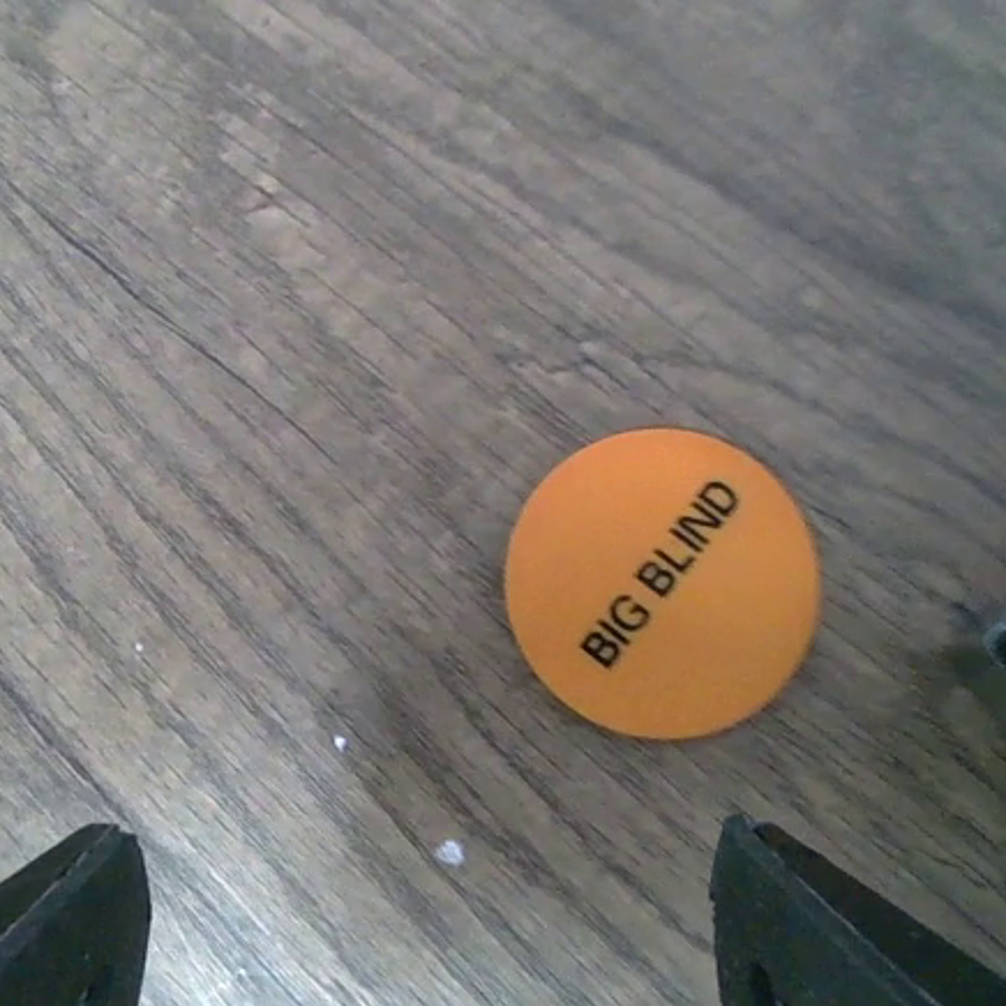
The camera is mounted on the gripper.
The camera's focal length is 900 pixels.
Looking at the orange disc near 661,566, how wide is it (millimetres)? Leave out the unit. 48
